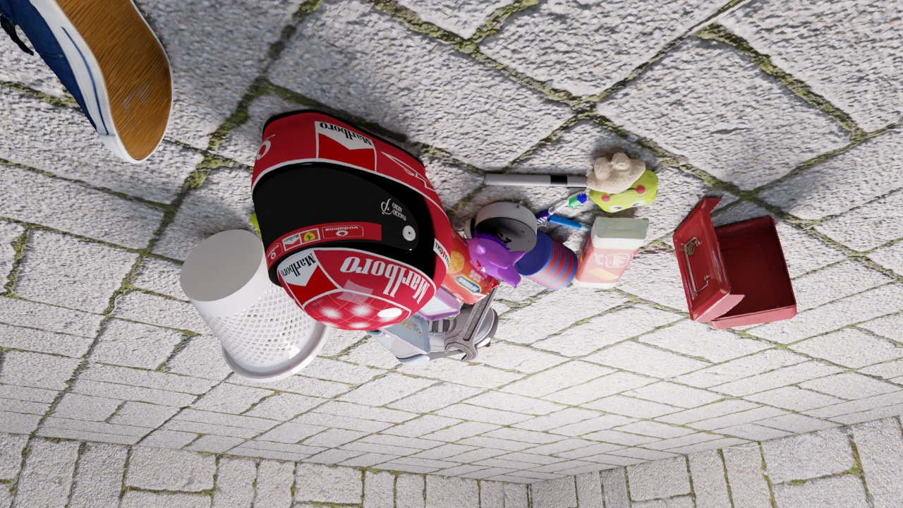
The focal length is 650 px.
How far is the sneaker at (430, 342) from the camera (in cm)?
126.6
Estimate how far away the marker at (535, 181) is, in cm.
87.8
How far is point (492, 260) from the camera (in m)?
0.910
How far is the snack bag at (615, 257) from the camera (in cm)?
103.4
